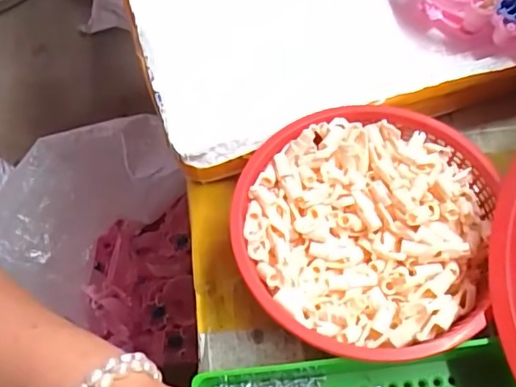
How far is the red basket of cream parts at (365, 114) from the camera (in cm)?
27.4
